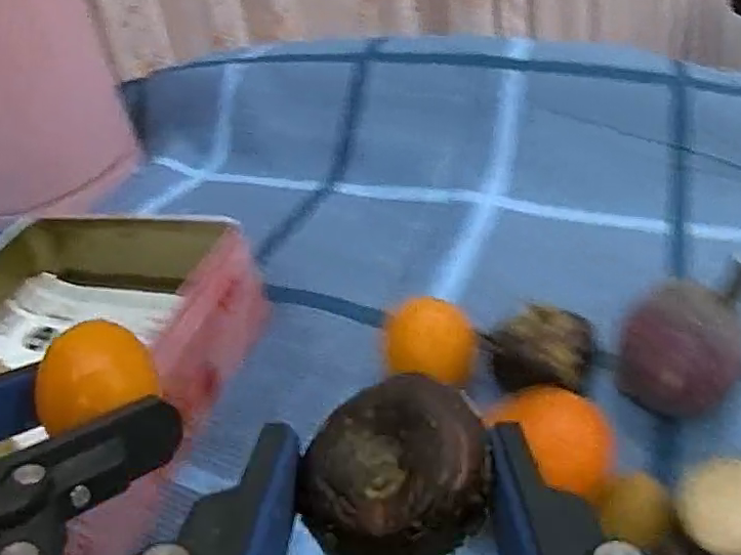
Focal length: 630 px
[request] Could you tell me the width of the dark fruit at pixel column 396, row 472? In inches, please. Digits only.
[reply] 1.4
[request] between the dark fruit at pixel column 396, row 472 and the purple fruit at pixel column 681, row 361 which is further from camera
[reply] purple fruit
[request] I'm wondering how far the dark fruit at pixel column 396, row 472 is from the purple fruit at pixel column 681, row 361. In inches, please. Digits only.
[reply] 5.1
